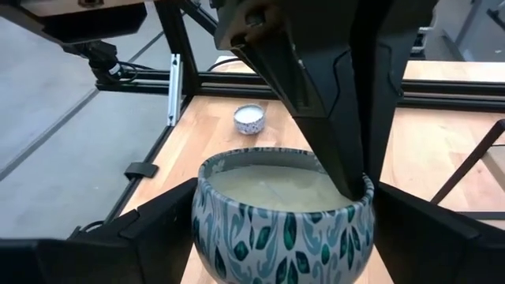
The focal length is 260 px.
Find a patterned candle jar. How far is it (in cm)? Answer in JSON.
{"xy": [262, 245], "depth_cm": 6.8}
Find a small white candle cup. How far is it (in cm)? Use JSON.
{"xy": [249, 113], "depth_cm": 49.6}
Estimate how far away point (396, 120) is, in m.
0.490
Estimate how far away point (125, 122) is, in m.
2.030
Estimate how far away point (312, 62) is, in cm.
7.1
